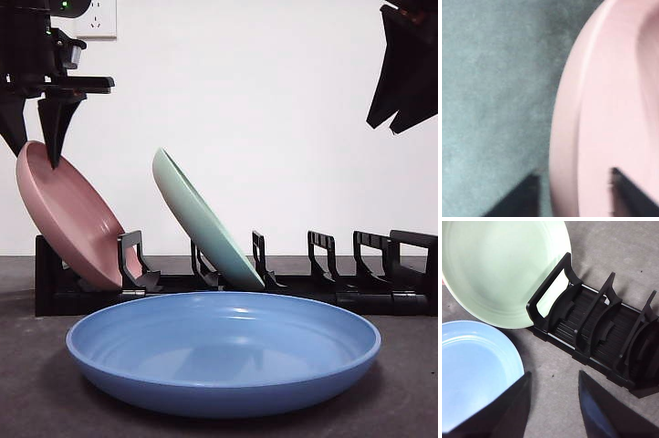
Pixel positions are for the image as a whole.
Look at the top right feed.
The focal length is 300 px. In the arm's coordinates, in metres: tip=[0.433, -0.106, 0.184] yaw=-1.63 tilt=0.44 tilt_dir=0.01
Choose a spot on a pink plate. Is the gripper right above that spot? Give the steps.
Pink plate: pixel (636, 112)
Spot straight below the gripper: (578, 177)
Error right in the image ≈ 0.039 m
Error up in the image ≈ 0.032 m
Image right, in the arm's axes = (cos(yaw), sin(yaw)) = (cos(-1.63), sin(-1.63)) = (-0.059, -0.998)
Image up, in the arm's axes = (-sin(yaw), cos(yaw)) = (0.998, -0.059)
Move = error right * image right + error up * image up = 0.039 * (-0.059, -0.998) + 0.032 * (0.998, -0.059) = (0.030, -0.041) m
Target = tip + move = (0.433, -0.106) + (0.030, -0.041) = (0.463, -0.147) m
Distance to move = sqrt(0.030^2 + (-0.041)^2) = 0.051 m
Lined up (within 0.02 m)? 0.051 >= 0.02, so no
